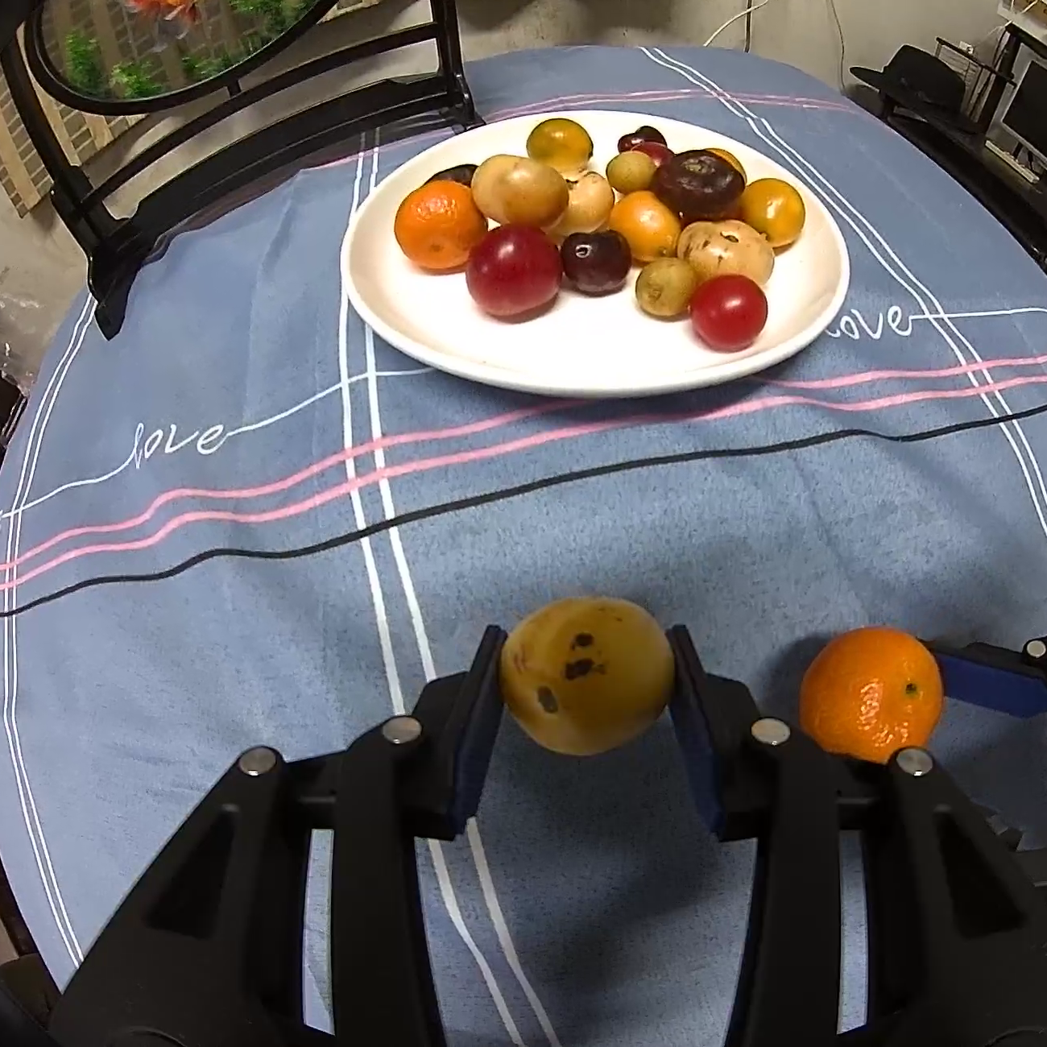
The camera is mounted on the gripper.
**Is a leftward sweep from the image centre the one that risks meeting the cloth at x=205, y=430?**
Yes

**One statement says the dark purple fruit at x=697, y=183 is right of the image centre; another says it is left. Which should be rejected, the second or the first?**
The second

